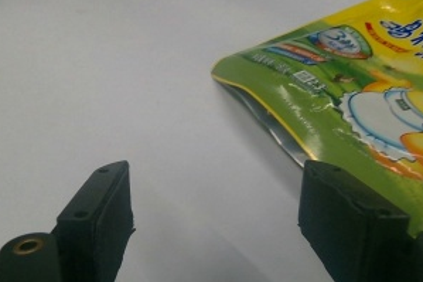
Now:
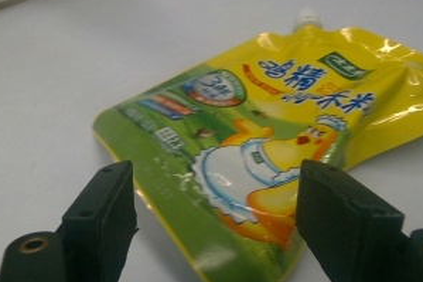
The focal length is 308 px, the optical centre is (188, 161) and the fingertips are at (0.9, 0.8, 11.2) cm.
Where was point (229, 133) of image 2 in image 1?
[369, 81]
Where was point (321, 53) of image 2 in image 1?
out of view
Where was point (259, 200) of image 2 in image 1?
[413, 142]
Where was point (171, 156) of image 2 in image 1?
[315, 96]
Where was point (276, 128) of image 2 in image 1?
[414, 81]
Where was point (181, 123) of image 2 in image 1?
[317, 69]
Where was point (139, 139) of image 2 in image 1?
[276, 80]
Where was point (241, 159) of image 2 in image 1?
[386, 104]
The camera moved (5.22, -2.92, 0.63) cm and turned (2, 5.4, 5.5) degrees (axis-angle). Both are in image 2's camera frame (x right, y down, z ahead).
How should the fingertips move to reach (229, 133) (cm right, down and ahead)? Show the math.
Same point in image 1: (369, 81)
Lens distortion: small
Corrected for the turn = (369, 81) rotated by (-2, -5.4, -5.5) degrees = (323, 81)
Parallax in x = 323 - 229 = 94 px
Pixels from centre = 323 - 188 = 135 px
Depth = (focal length × move right - pixels from centre × move ahead) / parallax = (308 × 5.22 - 135 × 0.63) / 94 = (1607.76 - 85.05) / 94 = 1522.71 / 94 = 16.2 cm
Right of the camera = (x - centre x) × depth / focal length = (229 - 188) × 16.2 / 308 = 2.2 cm
Down from the camera = (y - centre y) × depth / focal length = (133 - 161) × 16.2 / 308 = -1.5 cm
Offset = (right, down, depth) - fingertips = (2.2, -1.5, 16.2) - (0.9, 0.8, 11.2) = (1.3, -2.3, 5.0) cm
Is that point where the fingertips would close? no
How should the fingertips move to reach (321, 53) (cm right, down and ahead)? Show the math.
Same point in image 1: out of view, so can't triangulate
Depth ≈ 20.6 cm
Right of the camera = (x - centre x) × depth / focal length = (321 - 188) × 20.6 / 308 = 8.9 cm
Down from the camera = (y - centre y) × depth / focal length = (53 - 161) × 20.6 / 308 = -7.2 cm
Offset = (right, down, depth) - fingertips = (8.9, -7.2, 20.6) - (0.9, 0.8, 11.2) = (8.0, -8.0, 9.4) cm
Is that point where the fingertips would close? no
